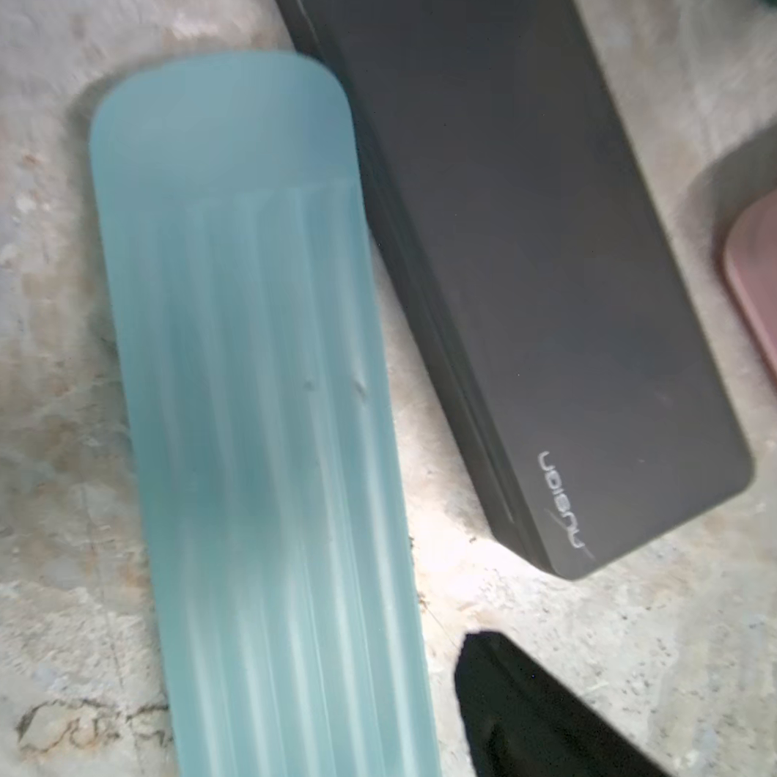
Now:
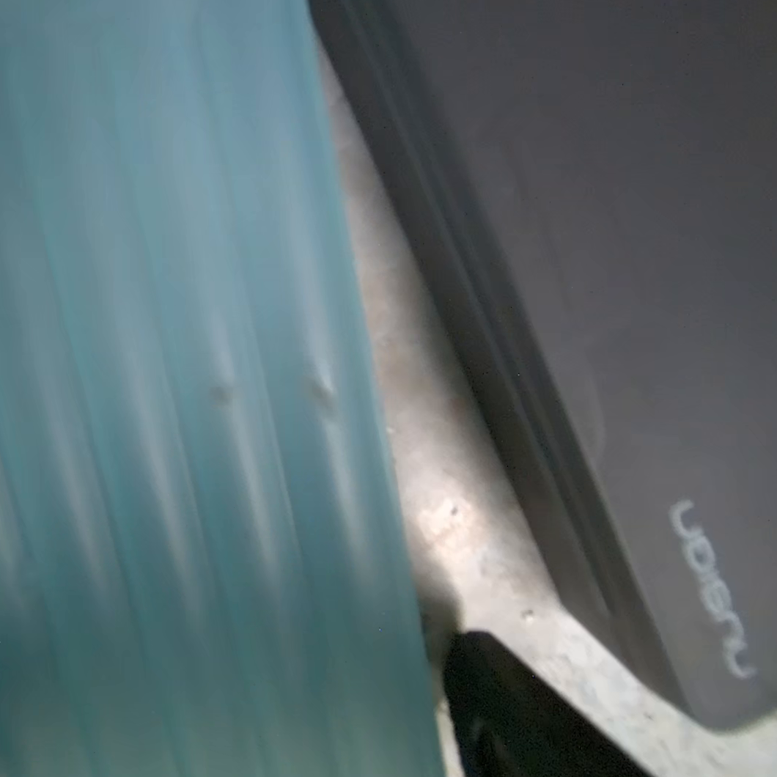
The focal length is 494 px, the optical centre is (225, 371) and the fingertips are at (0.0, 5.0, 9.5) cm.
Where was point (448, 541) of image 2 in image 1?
[426, 490]
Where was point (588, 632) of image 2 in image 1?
[506, 547]
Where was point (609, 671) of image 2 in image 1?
[521, 580]
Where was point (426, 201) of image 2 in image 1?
[420, 296]
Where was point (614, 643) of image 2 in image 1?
[516, 540]
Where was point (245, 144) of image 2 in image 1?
[334, 261]
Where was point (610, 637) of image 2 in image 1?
[514, 536]
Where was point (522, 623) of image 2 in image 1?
[470, 546]
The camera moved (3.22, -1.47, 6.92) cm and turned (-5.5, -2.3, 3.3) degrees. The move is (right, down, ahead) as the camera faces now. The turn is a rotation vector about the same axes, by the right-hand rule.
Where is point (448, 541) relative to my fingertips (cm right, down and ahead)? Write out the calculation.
Match in image 1: (426, 490)
Lens distortion: small
Corrected for the turn = (426, 490) rotated by (5.5, 2.3, -3.3) degrees = (451, 430)
Disparity in y = 430 - 541 = -111 px
Pixels from centre = 430 - 371 = 59 px
Depth = (focal length * move down - pixels from centre * move ahead) / disparity = (494 * (-1.47) - 59 * 6.92) / (-111) = (-726.18 - 408.28) / (-111) = -1134.46 / (-111) = 10.2 cm
Right of the camera ~ 4.6 cm
Down from the camera ~ 3.3 cm
Offset = (right, down, depth) - fingertips = (4.6, 3.3, 10.2) - (0.0, 5.0, 9.5) = (4.6, -1.7, 0.7) cm
Would closing now pinch that exact spot? maybe
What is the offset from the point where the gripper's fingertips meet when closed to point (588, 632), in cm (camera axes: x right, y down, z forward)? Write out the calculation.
Match in image 1: (506, 547)
Lens distortion: small
Corrected for the turn = (506, 547) rotated by (5.5, 2.3, -3.3) degrees = (533, 482)
Disparity in y = 482 - 632 = -150 px
Pixels from centre = 482 - 371 = 111 px
Depth = (focal length * move down - pixels from centre * move ahead) / disparity = (494 * (-1.47) - 111 * 6.92) / (-150) = (-726.18 - 768.12) / (-150) = -1494.3 / (-150) = 10.0 cm
Right of the camera ~ 7.4 cm
Down from the camera ~ 4.9 cm
Offset = (right, down, depth) - fingertips = (7.4, 4.9, 10.0) - (0.0, 5.0, 9.5) = (7.4, -0.1, 0.5) cm
Would closing now pinch that exact spot? no
